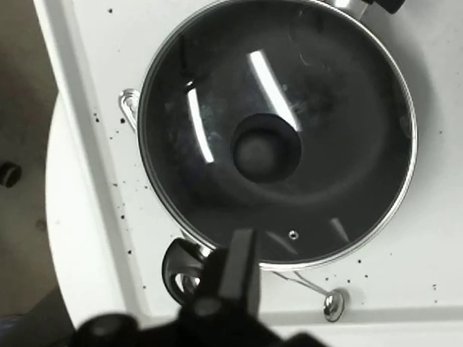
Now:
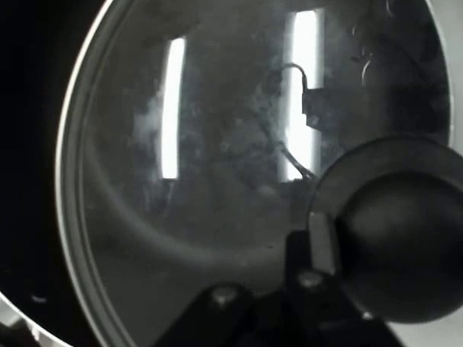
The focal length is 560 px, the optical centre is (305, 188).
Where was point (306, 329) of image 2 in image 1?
on the gripper
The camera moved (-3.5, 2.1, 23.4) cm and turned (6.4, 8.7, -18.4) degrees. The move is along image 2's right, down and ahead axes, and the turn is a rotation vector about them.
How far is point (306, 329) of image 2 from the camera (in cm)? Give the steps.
Match in image 1: it moves with the camera, so can't triangulate
Depth ≈ 10.9 cm
